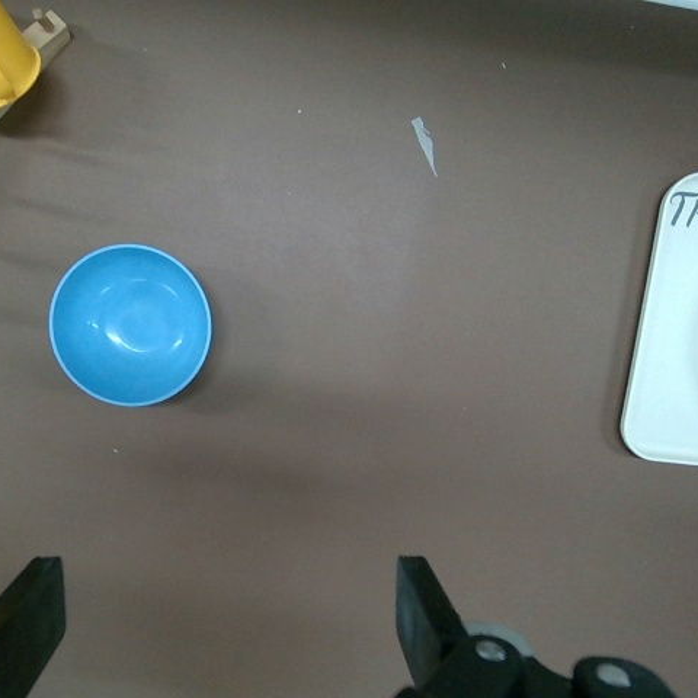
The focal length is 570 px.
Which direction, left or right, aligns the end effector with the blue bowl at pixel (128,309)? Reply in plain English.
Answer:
To reach the blue bowl, the hand has to go left.
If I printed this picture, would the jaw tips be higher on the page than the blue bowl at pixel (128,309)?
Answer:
No.
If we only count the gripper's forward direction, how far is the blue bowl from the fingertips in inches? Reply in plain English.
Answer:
Ignoring sideways offset, the blue bowl is ahead of the fingertips along the tool axis by 13.5 inches.
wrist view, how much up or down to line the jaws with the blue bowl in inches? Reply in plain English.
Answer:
The up/down move of the end effector in its own frame that lines it up with the blue bowl is 2.9 inches up.
